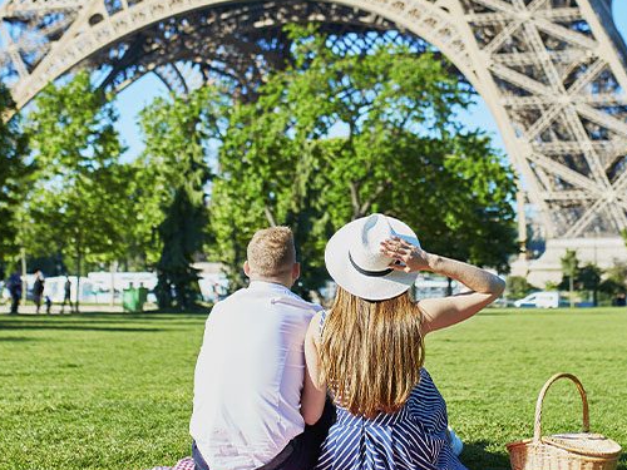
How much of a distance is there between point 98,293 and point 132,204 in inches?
753

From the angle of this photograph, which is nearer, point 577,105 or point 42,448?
point 42,448

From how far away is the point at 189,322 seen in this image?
25.7 m

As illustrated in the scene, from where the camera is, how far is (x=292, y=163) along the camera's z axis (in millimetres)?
34658

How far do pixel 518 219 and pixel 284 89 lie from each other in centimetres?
1329

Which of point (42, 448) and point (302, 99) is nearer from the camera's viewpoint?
point (42, 448)

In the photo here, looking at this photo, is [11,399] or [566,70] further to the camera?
[566,70]

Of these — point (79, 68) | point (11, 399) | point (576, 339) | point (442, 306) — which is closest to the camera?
point (442, 306)

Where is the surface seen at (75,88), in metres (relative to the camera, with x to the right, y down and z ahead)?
(-8.12, -5.02, 36.39)

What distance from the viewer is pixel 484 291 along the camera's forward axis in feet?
15.6

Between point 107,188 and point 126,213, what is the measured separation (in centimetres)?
268

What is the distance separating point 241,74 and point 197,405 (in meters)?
45.0

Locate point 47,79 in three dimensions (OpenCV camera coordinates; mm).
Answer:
(-10101, -5897, 40388)

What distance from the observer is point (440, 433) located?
207 inches

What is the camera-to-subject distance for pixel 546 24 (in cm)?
3602

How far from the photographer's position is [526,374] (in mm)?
11401

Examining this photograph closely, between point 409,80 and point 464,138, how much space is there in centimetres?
283

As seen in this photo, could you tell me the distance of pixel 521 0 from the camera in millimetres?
36478

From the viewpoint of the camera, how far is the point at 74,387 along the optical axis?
990 centimetres

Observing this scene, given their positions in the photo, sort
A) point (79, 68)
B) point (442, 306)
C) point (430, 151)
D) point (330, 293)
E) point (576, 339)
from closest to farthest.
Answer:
point (442, 306), point (576, 339), point (430, 151), point (79, 68), point (330, 293)

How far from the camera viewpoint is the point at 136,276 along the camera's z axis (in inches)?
2125

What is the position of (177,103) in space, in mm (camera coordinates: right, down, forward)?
(-5213, -5048, 40692)

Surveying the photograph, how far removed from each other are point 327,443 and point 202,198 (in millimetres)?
30150
